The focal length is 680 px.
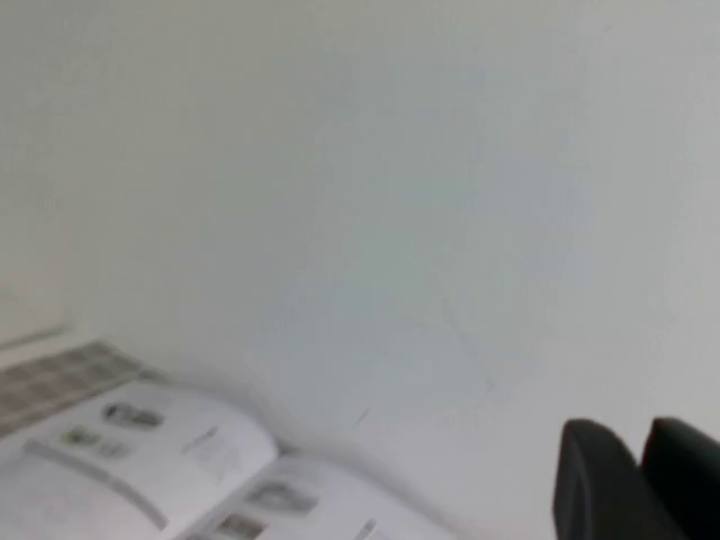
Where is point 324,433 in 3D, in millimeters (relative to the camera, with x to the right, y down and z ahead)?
(-34, 152, 696)

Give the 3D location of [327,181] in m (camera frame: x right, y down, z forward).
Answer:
(-0.025, -0.087, 0.574)

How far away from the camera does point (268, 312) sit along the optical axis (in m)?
0.662

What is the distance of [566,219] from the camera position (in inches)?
19.27

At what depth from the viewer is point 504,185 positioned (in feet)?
1.649

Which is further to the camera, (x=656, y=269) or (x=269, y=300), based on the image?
(x=269, y=300)

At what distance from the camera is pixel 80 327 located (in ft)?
2.692

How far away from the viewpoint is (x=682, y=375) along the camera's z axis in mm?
491

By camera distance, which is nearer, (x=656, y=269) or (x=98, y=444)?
(x=656, y=269)

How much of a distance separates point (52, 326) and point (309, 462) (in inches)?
14.99

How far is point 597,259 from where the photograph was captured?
48.8cm

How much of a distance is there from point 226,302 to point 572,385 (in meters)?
0.339

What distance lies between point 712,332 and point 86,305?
64.8 cm

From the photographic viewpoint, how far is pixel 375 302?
23.50 inches

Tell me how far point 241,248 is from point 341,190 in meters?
0.130

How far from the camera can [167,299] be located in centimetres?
72.4
